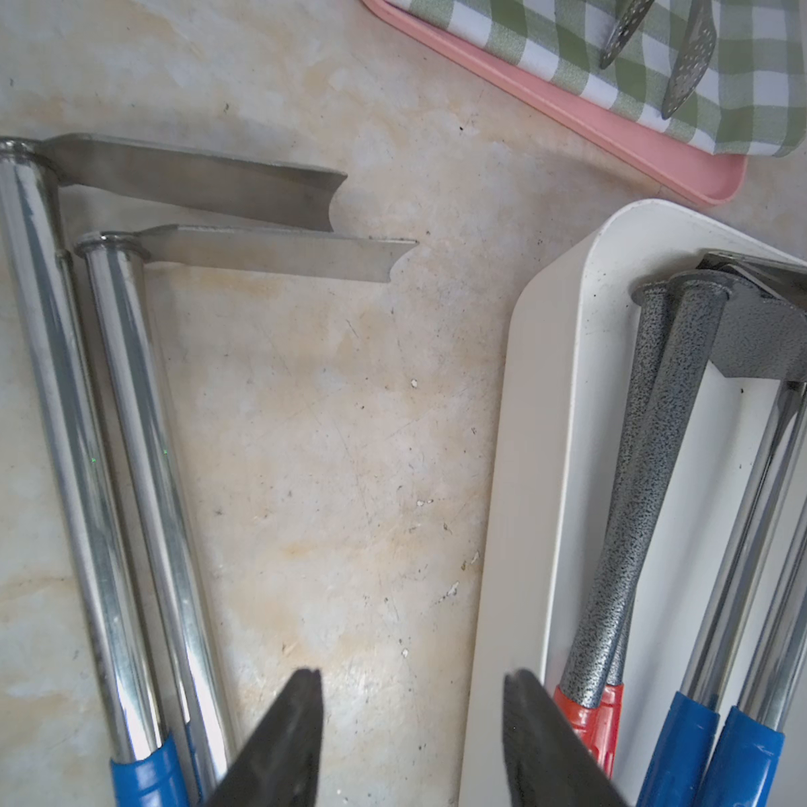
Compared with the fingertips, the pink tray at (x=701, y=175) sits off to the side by 8.7 in right.
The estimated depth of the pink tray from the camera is 12.9 in.
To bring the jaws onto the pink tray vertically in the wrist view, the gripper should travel 3.4 in up.
